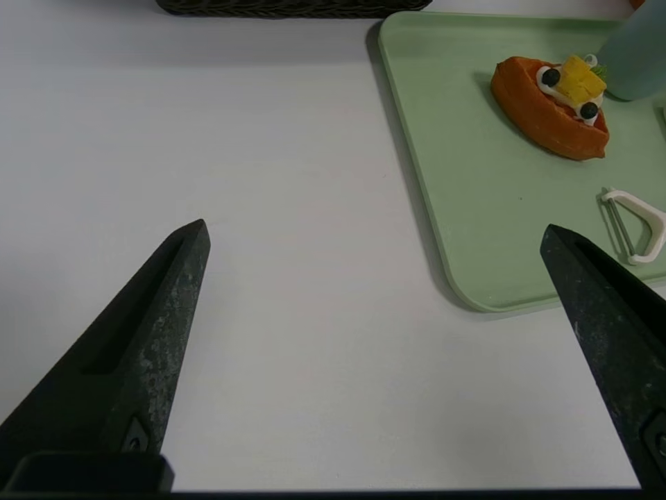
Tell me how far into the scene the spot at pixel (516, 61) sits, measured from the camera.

358 millimeters

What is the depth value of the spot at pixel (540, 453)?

283 millimeters

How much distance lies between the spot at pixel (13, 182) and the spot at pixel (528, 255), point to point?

354 millimeters

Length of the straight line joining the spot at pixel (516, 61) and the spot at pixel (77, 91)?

331 millimeters

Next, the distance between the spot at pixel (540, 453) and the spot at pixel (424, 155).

224 millimeters

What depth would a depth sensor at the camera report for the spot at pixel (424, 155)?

347 millimeters

